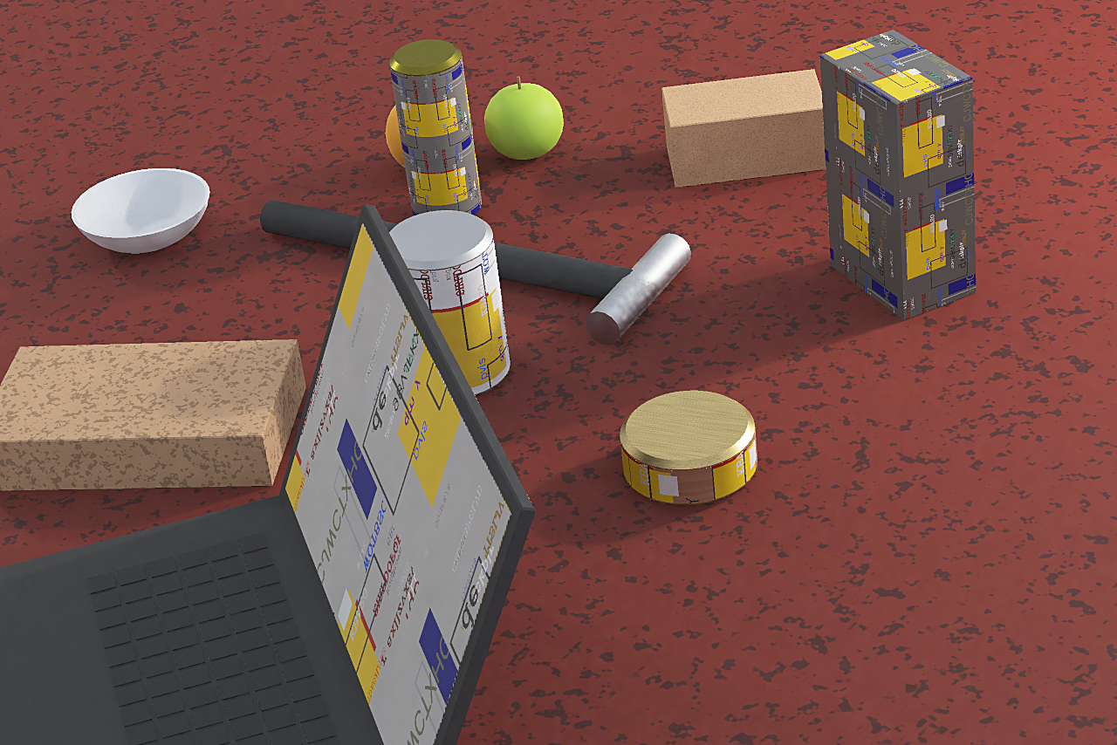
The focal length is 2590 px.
(1) Give me the range from the camera to the spot at (1078, 82). Use meters. Tell me briefly.
Solution: About 2.02 m.
(2) Does the can at (688, 447) sit beyond the 2.2 m mark from the camera?
Solution: no
(3) Where along the depth axis is the hammer at (524, 266), counting from the camera in meters? Tell me briefly.
Solution: Estimated at 1.84 m.
(4) Along the viewing direction, how far away is the box at (148, 414) in meters? Tell me briefly.
Solution: About 1.69 m from the camera.
